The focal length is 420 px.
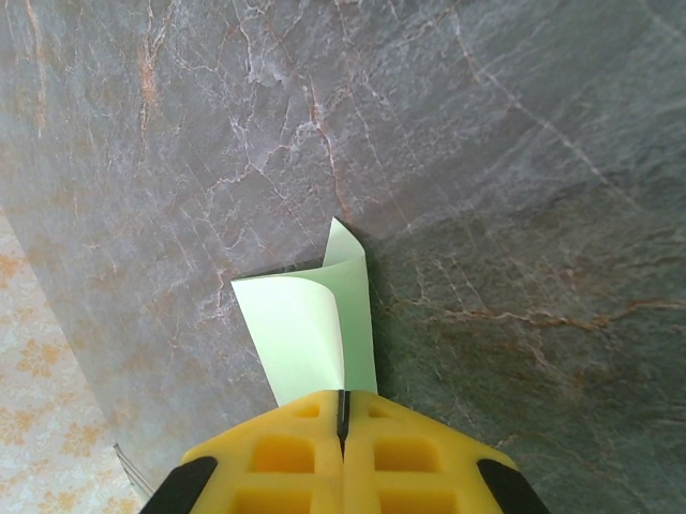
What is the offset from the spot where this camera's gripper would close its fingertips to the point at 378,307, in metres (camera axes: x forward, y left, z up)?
(0.012, -0.008, 0.022)

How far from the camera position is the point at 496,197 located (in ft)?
0.241

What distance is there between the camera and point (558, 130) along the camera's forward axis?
6.3 cm

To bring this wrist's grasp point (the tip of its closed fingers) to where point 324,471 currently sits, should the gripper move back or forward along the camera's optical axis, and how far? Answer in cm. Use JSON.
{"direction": "back", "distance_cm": 3.3}

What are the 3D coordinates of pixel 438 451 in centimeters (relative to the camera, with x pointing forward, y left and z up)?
(6.7, -1.5, -3.2)

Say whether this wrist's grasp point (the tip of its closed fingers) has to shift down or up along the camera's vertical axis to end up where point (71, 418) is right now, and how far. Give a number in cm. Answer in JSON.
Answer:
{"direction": "down", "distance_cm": 21.4}

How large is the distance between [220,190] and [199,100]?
0.028m

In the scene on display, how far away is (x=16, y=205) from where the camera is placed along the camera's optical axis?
44.7 cm

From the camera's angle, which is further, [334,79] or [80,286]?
[80,286]

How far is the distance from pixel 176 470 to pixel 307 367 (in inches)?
3.21

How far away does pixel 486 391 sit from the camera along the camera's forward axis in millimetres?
91

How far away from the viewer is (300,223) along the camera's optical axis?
0.377 ft

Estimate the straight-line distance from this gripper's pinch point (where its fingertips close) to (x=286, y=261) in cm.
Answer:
5.0

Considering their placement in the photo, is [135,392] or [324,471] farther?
[135,392]

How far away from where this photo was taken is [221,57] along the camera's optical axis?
0.112m

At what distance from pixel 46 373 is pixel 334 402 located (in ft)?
2.306

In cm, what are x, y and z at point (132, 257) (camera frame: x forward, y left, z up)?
(23.1, 11.9, -0.2)

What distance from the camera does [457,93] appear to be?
71 millimetres

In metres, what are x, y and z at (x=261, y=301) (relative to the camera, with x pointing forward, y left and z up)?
(0.144, 0.030, -0.016)

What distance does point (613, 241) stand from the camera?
63 mm

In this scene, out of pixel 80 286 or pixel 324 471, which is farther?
pixel 80 286

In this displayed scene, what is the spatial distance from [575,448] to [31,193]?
0.436 m

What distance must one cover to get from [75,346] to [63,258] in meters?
0.224

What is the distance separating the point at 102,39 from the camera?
15.7 cm

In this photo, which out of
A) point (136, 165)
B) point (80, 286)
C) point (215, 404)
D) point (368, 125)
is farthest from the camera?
point (80, 286)

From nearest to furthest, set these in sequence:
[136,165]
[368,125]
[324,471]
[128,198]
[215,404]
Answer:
[324,471], [368,125], [136,165], [128,198], [215,404]
